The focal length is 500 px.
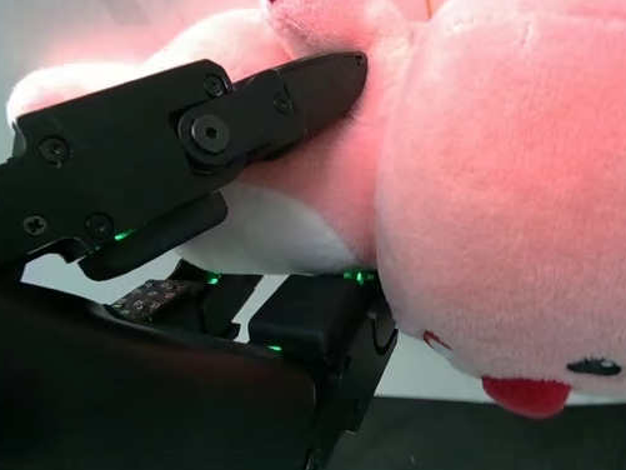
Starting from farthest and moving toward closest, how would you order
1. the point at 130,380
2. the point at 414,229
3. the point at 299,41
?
1. the point at 299,41
2. the point at 414,229
3. the point at 130,380

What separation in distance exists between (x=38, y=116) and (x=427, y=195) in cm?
6.1

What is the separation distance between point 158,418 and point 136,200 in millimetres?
33

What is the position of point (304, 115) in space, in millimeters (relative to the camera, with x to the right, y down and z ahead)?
(-2, -23, 97)

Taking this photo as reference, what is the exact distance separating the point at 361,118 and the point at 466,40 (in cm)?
2.8

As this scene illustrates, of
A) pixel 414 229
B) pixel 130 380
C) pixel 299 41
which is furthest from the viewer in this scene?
pixel 299 41

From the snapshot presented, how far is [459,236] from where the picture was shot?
8.3 cm

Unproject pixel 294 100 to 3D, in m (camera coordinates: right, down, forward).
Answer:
(-0.003, -0.025, 0.094)

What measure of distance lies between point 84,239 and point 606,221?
0.257ft

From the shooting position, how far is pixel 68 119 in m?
0.071

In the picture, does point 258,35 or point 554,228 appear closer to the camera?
point 554,228

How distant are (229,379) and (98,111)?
4.4cm

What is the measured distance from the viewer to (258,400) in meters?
0.075

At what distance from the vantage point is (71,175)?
7.2 centimetres

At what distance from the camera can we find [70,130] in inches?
2.81

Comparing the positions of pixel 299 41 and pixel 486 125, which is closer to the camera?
pixel 486 125

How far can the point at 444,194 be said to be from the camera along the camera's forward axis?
84 mm

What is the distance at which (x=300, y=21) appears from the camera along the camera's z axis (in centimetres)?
10.6

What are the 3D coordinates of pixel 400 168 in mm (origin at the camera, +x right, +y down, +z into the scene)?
(16, -12, 90)

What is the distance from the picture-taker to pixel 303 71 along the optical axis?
0.095 meters

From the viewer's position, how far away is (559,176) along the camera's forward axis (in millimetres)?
75

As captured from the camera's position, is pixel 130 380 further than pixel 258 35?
No

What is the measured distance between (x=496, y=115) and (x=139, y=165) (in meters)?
0.057
